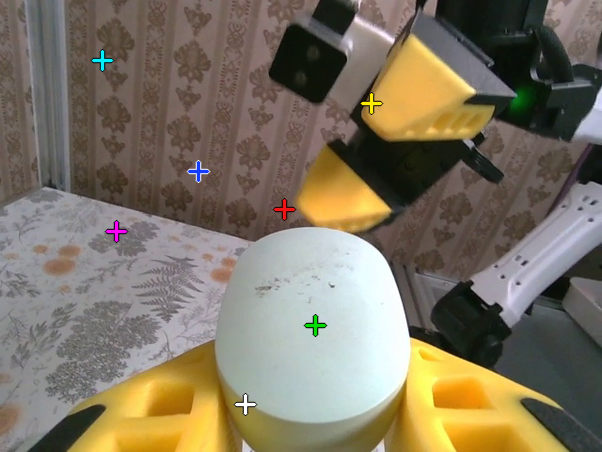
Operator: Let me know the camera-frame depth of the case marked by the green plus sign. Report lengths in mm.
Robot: 67 millimeters
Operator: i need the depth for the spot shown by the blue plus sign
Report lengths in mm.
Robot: 751 millimeters
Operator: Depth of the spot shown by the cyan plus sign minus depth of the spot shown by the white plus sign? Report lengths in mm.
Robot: 610 millimeters
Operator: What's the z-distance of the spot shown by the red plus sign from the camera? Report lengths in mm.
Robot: 771 millimeters
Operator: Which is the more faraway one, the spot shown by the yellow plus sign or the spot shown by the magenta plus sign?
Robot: the spot shown by the magenta plus sign
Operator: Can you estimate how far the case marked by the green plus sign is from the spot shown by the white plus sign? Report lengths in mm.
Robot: 18 millimeters
